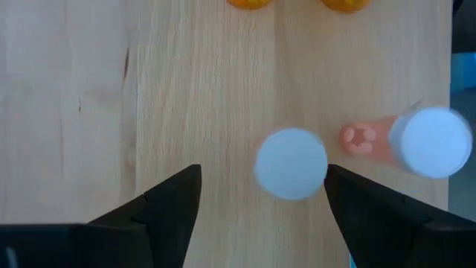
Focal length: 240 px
1. If the goal is alignment with the small bottle located at (419, 141), is the correct sideways move for the gripper right or left?
(a) right
(b) left
a
2. Relative to the small bottle located at (419, 141), which way is the white cap located at (291, 156) in the photo: right or left?
(a) left
(b) right
a
3. To move away from the small bottle located at (419, 141), should the gripper go up or down in the image?
(a) up
(b) down
b
